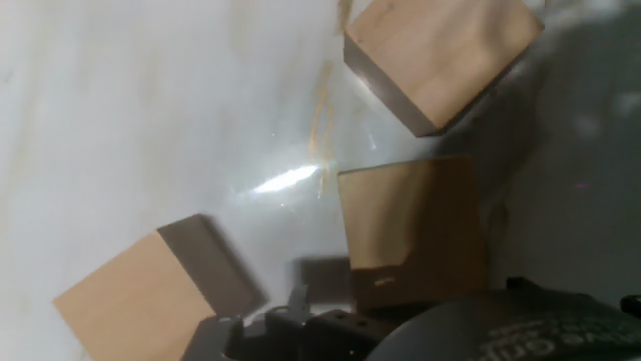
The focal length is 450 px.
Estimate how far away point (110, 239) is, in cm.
26.3
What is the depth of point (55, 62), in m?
0.259
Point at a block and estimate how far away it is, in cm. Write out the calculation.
Position in the image: (408, 201)
Edges: (404, 164), (424, 302)
Apparent size = sqrt((424 - 404)**2 + (302 - 164)**2) = 139 px
Actual size ~ 6.1 cm
Depth = focal length * actual size / apparent size = 450 * 6.1 / 139 = 19.7 cm
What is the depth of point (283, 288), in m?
0.260
